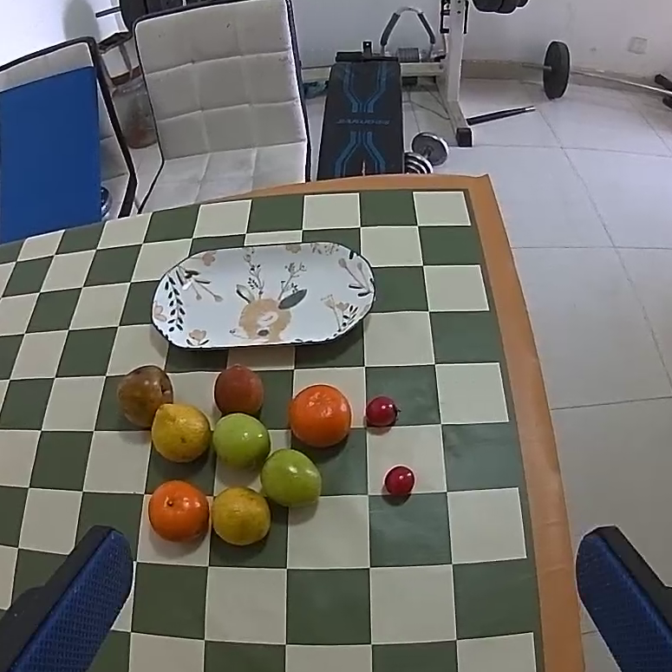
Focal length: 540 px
**Question:** Set down on a tray, which would leave less free space on it, the plate seen at (277, 291) or the green fruit seen at (292, 479)?
**Answer:** the plate

**Question:** Is the orange seen at (321, 416) more likely than the plate seen at (277, 291) to fit entirely within the robot hand?
**Answer:** yes

